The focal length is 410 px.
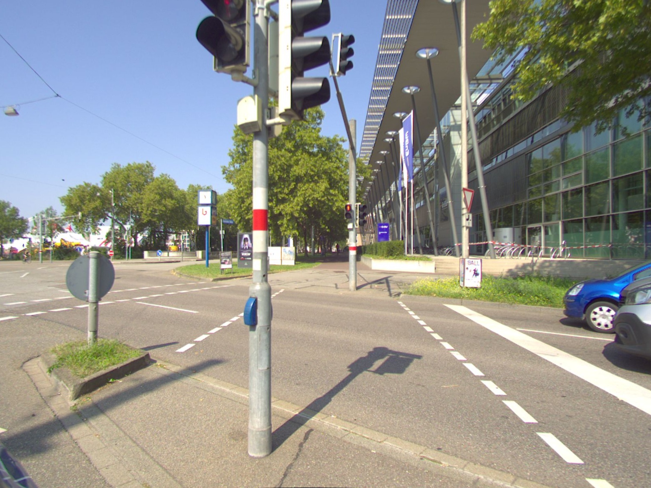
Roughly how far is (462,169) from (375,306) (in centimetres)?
517

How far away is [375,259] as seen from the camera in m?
30.2

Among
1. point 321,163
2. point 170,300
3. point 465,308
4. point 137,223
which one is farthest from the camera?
point 137,223

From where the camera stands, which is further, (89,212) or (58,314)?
(89,212)

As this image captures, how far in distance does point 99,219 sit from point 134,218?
7.77 m

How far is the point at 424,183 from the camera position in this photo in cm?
4201

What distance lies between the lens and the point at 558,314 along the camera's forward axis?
1032 centimetres

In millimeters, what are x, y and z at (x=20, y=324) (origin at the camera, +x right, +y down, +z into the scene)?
(-6098, 1565, 7906)

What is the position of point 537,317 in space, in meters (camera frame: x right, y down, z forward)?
(5.02, 1.70, 9.82)

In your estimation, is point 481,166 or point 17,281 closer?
point 17,281

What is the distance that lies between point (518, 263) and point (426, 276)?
519 cm

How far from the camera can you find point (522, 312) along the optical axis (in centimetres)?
1066

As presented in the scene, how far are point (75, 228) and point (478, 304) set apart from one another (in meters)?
71.4

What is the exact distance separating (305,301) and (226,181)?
31357mm

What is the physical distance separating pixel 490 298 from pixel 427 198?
31.4m

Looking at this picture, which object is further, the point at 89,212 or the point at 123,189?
the point at 123,189

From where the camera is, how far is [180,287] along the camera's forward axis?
17226mm

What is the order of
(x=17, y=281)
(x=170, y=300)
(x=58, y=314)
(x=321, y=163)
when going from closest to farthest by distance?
(x=58, y=314) < (x=170, y=300) < (x=17, y=281) < (x=321, y=163)

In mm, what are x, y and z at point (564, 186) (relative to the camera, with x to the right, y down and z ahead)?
(16514, -3869, 28752)

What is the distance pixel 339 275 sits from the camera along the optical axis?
22370 millimetres

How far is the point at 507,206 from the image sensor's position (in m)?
38.2

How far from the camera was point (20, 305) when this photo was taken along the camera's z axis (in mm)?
10686

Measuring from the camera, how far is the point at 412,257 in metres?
27.9
